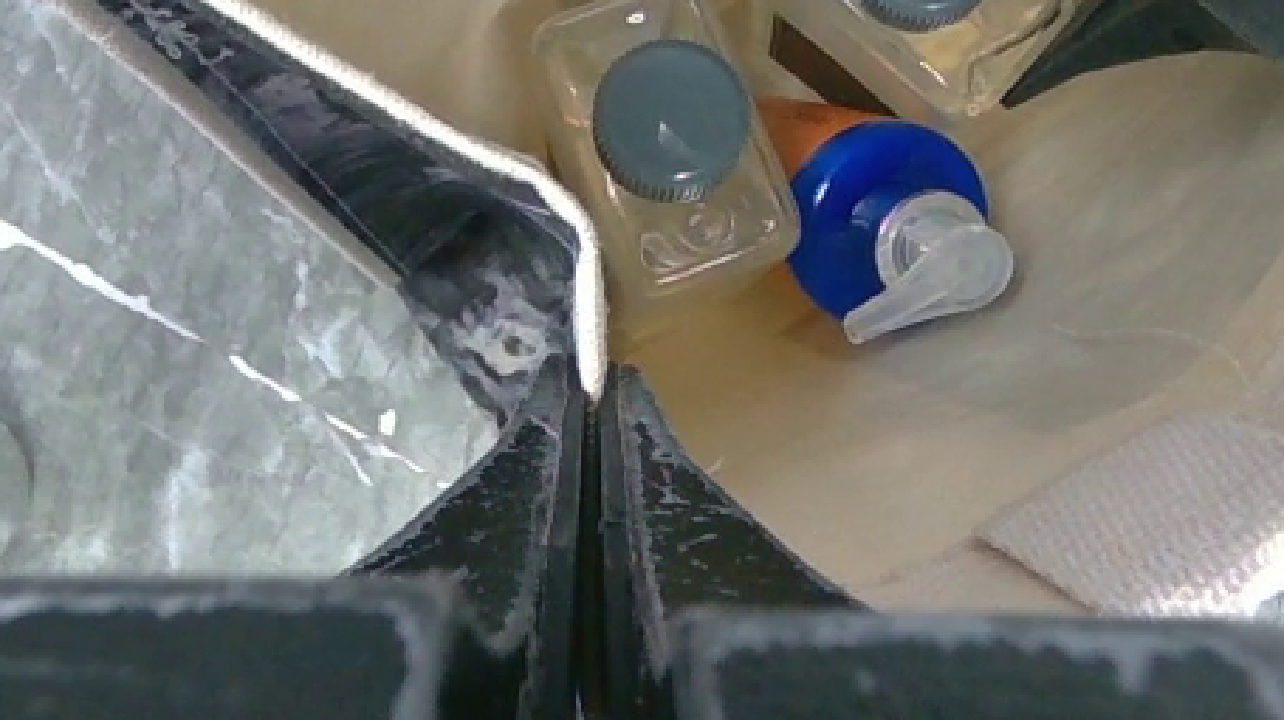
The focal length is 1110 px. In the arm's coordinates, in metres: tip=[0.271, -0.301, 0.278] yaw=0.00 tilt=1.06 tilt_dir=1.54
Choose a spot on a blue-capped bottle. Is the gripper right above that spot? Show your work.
Blue-capped bottle: pixel (901, 252)
Spot straight below the gripper: (587, 435)
Gap right in the picture ~ 0.072 m
Gap up in the picture ~ 0.038 m
Picture right, in the arm's axes = (cos(yaw), sin(yaw)) = (cos(0.00), sin(0.00)) = (1.000, 0.000)
Picture up, in the arm's axes = (-sin(yaw), cos(yaw)) = (0.000, 1.000)
Move = gap right * picture right + gap up * picture up = 0.072 * (1.000, 0.000) + 0.038 * (0.000, 1.000) = (0.072, 0.038) m
New position = tip + move = (0.271, -0.301) + (0.072, 0.038) = (0.343, -0.263) m
Length of the move = sqrt(0.072**2 + 0.038**2) = 0.081 m
Lined up (within 0.02 m)? 0.081 >= 0.02, so no
